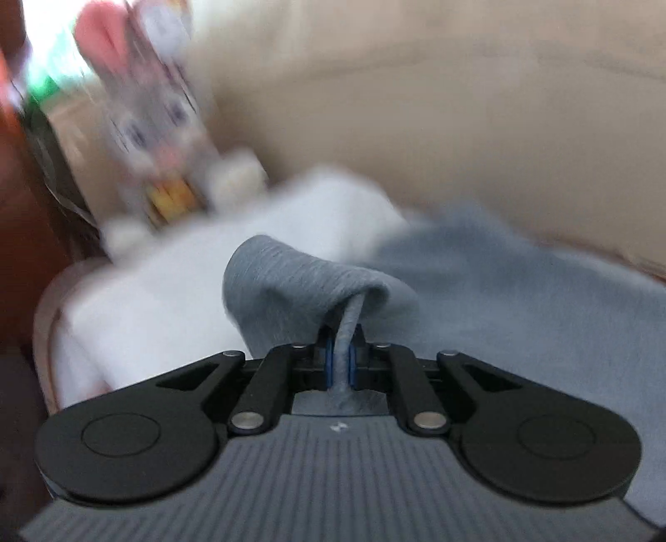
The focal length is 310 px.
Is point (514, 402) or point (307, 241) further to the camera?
point (307, 241)

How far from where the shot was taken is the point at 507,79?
22.9 centimetres

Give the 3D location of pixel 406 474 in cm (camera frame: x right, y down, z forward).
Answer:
(1.3, 3.7, 5.0)

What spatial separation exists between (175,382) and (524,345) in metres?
0.239

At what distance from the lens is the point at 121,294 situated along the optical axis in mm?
260

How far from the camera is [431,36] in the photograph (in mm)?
244

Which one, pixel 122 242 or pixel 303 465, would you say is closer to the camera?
pixel 303 465

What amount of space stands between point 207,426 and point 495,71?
352 mm

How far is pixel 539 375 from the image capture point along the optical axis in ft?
0.622

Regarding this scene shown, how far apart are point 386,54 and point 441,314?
295 millimetres

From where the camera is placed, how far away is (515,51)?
7.94 inches

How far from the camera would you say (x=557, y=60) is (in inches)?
7.04

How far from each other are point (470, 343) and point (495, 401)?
0.539ft

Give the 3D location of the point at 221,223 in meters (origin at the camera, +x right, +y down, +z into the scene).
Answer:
(-0.141, -0.067, 0.353)

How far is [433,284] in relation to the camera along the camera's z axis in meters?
0.271

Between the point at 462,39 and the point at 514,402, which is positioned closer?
the point at 514,402

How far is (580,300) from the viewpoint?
0.740ft

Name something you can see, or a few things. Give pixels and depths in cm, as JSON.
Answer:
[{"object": "folded white garment", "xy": [175, 284], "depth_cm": 25.9}]
